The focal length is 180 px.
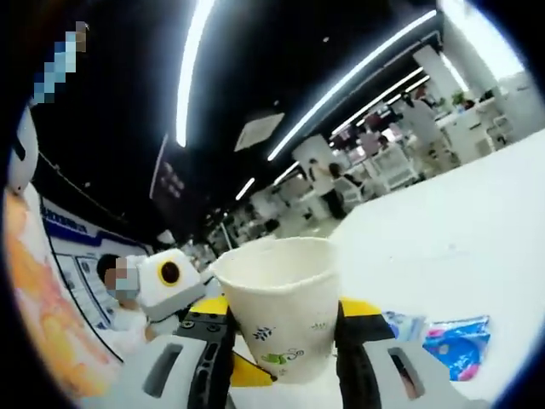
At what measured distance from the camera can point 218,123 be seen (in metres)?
2.691

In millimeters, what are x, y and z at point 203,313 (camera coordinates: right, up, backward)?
(-40, -51, -75)

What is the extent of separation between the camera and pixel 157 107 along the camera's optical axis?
1.569m

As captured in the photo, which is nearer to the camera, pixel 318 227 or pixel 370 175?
pixel 370 175

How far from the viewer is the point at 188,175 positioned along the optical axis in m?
0.726

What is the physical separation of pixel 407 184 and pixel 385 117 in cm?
134.2

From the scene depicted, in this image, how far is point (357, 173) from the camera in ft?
11.312

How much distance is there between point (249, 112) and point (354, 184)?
7.226 feet

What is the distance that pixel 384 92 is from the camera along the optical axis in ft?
11.539

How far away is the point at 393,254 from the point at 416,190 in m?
0.490

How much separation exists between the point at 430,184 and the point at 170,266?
101.0 centimetres

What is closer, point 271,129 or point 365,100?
point 271,129

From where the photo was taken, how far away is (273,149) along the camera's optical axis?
187.43 inches

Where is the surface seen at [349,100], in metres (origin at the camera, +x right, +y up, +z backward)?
(1.921, 3.186, -4.126)

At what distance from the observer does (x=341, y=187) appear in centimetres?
296.8

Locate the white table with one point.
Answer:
[477,230]

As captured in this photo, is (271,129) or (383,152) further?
(271,129)

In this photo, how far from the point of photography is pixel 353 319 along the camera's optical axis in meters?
0.073
